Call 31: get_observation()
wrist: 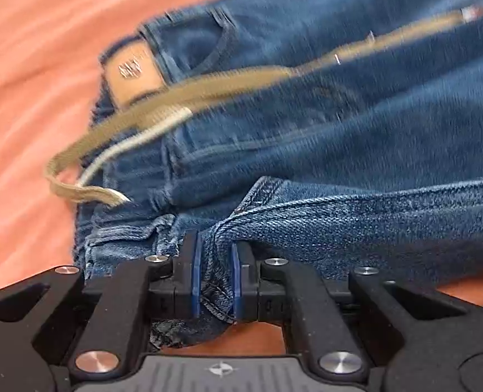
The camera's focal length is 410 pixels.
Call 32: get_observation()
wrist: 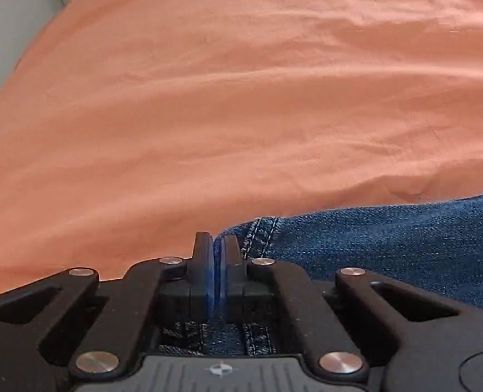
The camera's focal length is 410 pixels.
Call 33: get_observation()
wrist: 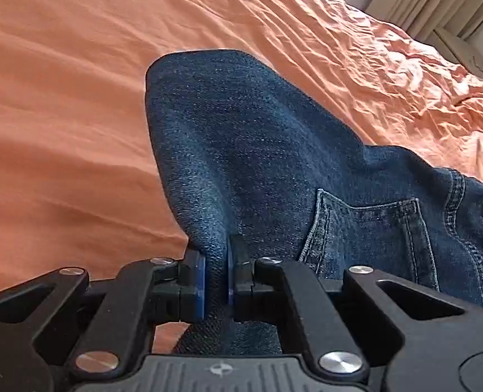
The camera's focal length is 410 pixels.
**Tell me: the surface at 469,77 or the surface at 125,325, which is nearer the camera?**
the surface at 125,325

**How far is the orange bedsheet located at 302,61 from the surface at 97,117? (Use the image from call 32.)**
21.5 centimetres

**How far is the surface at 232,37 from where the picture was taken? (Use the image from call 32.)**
44.5 centimetres

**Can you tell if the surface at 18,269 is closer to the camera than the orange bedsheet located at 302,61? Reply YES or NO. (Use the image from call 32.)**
YES

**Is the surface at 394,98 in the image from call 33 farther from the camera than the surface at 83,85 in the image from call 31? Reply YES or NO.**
YES

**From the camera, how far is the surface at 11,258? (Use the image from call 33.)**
29.9 centimetres

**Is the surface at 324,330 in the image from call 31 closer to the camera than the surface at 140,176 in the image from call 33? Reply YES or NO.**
YES

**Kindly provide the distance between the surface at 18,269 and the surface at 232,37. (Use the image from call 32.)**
32.9 centimetres

